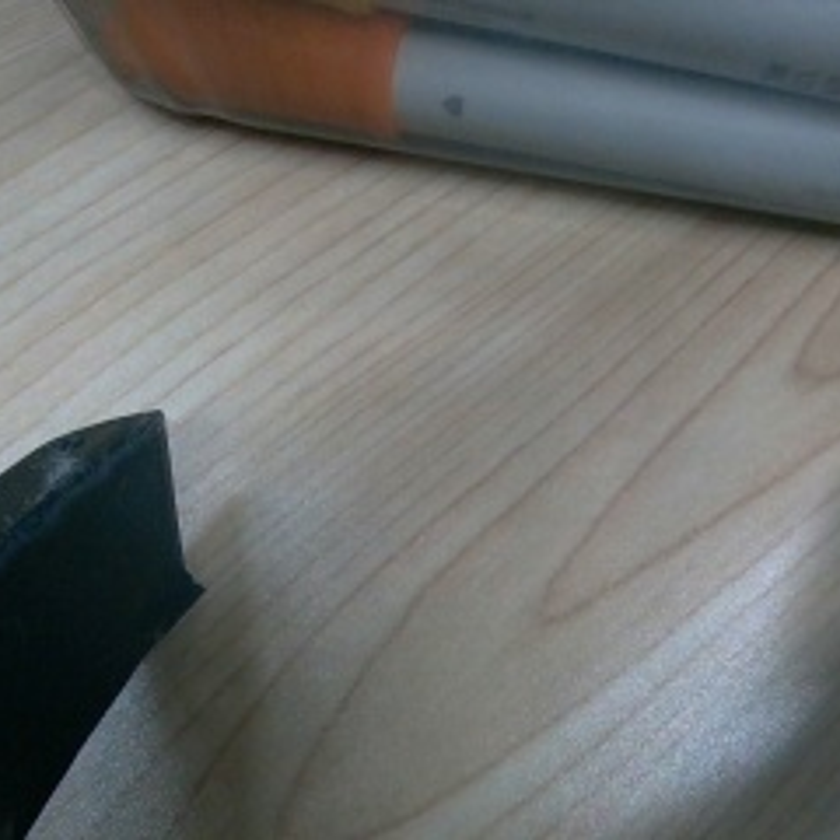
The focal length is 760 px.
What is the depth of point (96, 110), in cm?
13.0
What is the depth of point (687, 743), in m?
0.090
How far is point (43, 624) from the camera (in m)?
0.064
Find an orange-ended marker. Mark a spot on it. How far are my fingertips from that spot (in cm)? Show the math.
Where the fingertips would meet: pixel (544, 471), depth ≈ 11.4 cm
Orange-ended marker: pixel (379, 78), depth ≈ 11.4 cm
Ahead = object depth - fingertip depth = 11.4 - 11.4 = 0.0 cm
Right of the fingertips ≈ -2.5 cm
Down from the fingertips ≈ -5.9 cm
Distance = √(ahead² + right² + down²) = √(0.0² + (-2.5)² + (-5.9)²) = 6.4 cm
